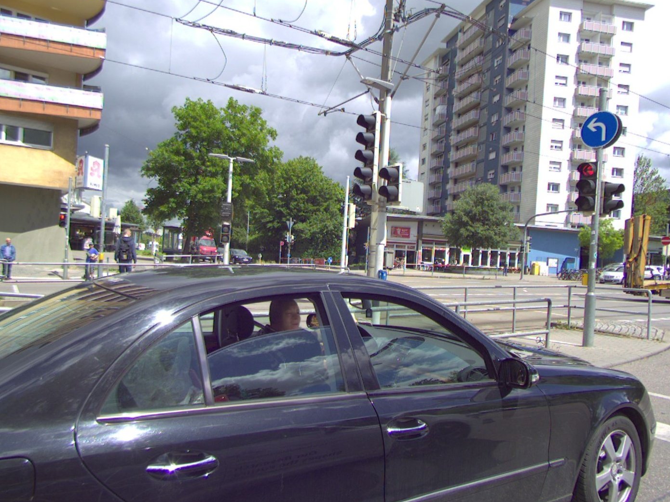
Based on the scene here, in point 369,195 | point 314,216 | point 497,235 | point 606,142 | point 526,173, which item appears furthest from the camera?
point 526,173

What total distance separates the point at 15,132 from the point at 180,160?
937 centimetres

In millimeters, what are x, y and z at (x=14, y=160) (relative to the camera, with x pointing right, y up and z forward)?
(-15012, 4102, 21146)

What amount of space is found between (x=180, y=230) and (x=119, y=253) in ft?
54.5

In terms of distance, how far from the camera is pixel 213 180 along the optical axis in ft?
91.6

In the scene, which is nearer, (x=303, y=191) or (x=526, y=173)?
(x=303, y=191)

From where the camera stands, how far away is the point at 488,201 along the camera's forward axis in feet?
165

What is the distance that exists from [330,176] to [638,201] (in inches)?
2115

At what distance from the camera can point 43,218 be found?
22834mm

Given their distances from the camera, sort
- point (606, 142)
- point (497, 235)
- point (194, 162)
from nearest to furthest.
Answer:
point (606, 142), point (194, 162), point (497, 235)

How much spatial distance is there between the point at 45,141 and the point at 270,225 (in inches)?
1617

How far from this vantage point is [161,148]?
91.6 feet

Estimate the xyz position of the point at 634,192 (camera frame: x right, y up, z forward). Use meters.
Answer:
(49.49, 9.35, 83.55)

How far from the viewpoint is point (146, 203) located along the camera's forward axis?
29.8m

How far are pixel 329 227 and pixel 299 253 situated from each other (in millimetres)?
4939

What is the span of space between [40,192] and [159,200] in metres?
7.93

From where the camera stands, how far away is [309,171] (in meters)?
64.0

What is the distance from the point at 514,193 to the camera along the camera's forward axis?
69563 millimetres

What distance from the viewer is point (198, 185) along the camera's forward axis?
2769cm

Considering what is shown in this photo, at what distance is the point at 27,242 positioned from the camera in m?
22.2

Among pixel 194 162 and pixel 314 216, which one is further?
pixel 314 216

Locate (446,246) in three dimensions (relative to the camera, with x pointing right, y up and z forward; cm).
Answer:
(1540, 62, 6765)

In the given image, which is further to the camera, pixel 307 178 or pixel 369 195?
pixel 307 178
